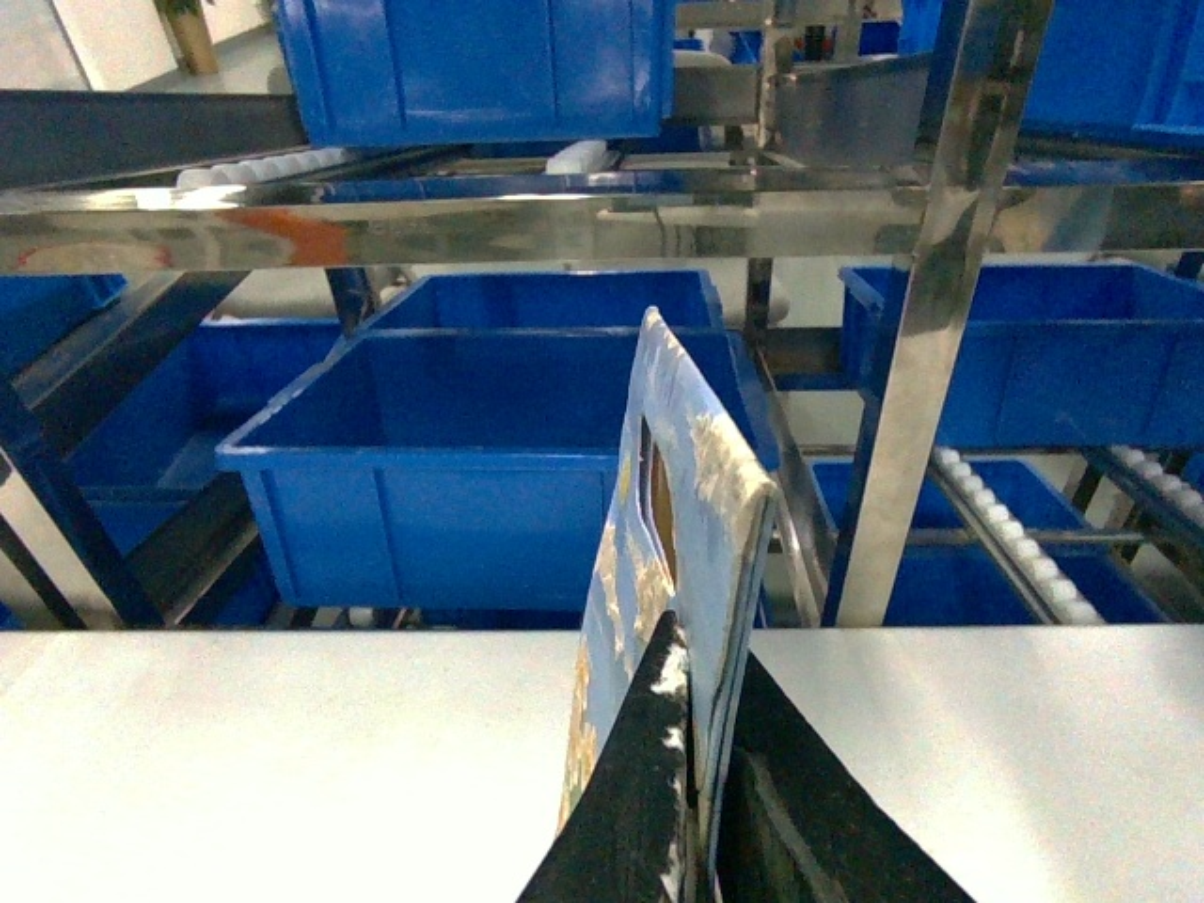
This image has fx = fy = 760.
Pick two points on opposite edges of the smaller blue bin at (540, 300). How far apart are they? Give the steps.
Actual span ≈ 47.0 cm
Edge pixels: (394, 300), (719, 300)
Span in the image = 719 − 394 = 325 px
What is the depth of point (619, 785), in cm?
6.6
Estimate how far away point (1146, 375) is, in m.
0.94
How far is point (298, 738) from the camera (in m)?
0.55
